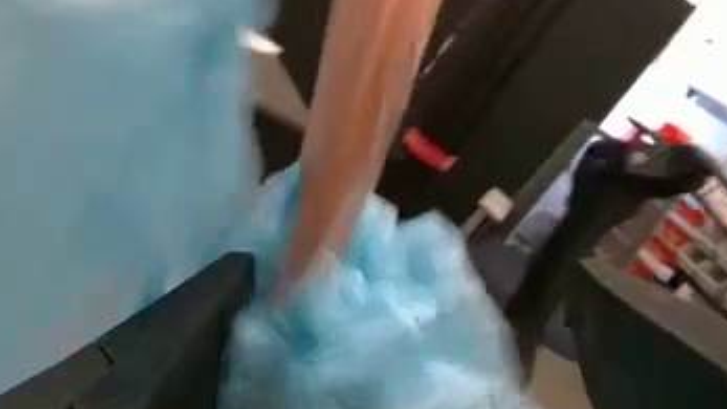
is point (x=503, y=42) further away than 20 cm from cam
yep
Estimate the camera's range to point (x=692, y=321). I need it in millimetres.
Roughly 81 mm from the viewpoint.
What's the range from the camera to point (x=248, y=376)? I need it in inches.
I'd estimate 3.7 in.
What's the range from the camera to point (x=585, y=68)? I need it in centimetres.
Close to 260.0 cm.
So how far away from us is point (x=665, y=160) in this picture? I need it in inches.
Depth: 21.9 in.
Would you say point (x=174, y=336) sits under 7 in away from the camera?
yep
